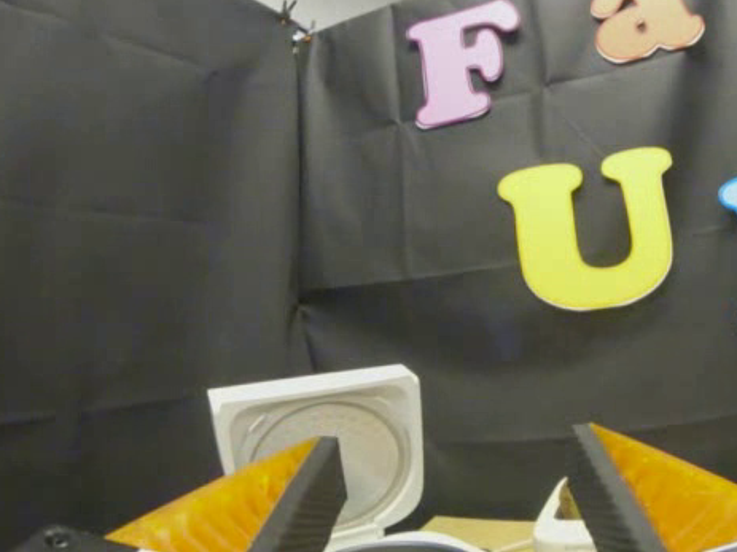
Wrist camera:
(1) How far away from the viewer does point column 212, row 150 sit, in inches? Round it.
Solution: 44 in
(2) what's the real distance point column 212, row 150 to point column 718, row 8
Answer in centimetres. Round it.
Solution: 122 cm
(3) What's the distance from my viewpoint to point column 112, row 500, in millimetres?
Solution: 794 mm
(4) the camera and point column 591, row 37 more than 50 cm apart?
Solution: yes
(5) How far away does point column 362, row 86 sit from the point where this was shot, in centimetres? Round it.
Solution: 128 cm
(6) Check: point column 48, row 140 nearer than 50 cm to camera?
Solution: no
